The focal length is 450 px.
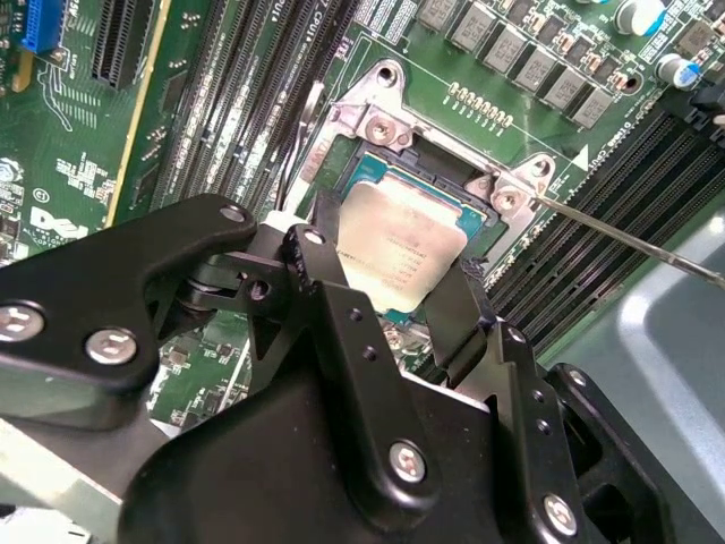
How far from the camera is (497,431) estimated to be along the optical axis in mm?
87

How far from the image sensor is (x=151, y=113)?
0.356ft

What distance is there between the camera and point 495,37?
115mm

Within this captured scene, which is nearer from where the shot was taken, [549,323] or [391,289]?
[391,289]

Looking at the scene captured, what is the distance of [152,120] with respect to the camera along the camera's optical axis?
11.2 centimetres

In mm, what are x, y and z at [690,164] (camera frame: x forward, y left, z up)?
(137, -102, 32)

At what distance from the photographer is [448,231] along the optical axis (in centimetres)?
14.4

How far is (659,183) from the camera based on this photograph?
141mm

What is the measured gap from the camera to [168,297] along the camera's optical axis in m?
0.091

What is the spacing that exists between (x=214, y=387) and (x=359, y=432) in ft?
0.517

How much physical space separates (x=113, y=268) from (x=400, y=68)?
91 mm

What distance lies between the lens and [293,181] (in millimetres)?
143

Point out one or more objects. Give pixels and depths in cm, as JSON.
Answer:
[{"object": "thin locking lever", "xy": [622, 236], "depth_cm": 10.9}, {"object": "cpu", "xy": [399, 243], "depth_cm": 14.6}]

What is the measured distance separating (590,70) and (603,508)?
11.0cm

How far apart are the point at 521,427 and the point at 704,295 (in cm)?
10.9

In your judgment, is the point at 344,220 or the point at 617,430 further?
the point at 344,220

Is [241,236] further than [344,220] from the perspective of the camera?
No

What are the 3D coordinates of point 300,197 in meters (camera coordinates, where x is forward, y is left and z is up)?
(0.146, 0.020, 0.023)
